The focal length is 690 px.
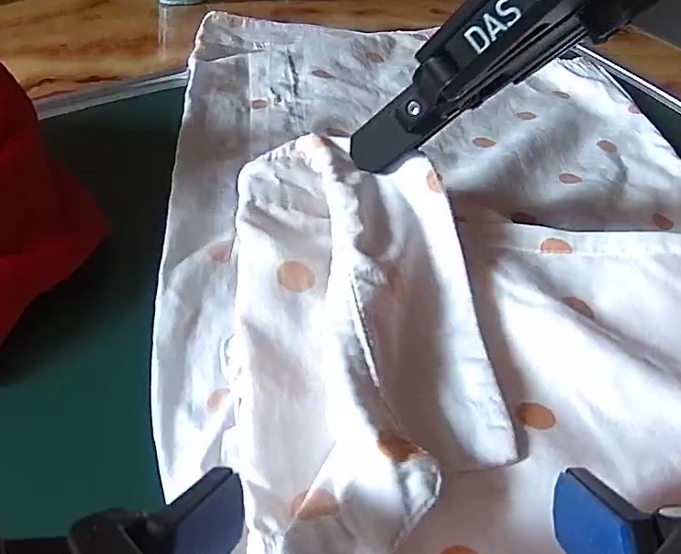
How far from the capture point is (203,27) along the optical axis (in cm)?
49.1

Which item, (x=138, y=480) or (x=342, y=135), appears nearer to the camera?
(x=138, y=480)

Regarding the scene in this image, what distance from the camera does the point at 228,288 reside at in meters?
0.26

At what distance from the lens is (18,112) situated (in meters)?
0.27

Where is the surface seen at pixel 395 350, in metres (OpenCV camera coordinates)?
(0.017, 0.023, 0.210)

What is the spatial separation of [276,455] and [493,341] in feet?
0.28

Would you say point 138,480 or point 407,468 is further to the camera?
point 138,480

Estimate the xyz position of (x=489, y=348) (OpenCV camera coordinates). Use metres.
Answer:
(0.049, 0.023, 0.220)

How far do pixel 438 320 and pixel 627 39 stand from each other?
53.8 cm

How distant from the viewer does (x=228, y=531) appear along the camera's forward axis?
0.12 metres

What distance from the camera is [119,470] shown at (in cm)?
19.2

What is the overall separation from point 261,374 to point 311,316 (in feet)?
0.09

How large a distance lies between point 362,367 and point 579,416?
0.07 meters

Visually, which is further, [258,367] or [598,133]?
[598,133]

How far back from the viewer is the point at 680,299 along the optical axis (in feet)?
0.80

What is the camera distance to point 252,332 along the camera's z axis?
21.4cm

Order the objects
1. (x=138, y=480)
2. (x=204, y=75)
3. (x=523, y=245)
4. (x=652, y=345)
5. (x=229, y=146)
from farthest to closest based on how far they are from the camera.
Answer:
1. (x=204, y=75)
2. (x=229, y=146)
3. (x=523, y=245)
4. (x=652, y=345)
5. (x=138, y=480)

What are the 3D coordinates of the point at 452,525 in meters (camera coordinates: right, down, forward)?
(0.028, 0.063, 0.165)

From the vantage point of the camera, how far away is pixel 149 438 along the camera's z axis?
20.3cm

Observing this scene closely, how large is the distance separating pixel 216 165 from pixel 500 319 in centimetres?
16.1

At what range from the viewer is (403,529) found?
15.7cm

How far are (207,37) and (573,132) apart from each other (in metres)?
0.27

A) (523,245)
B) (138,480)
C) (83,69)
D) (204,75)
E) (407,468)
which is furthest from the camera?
(83,69)
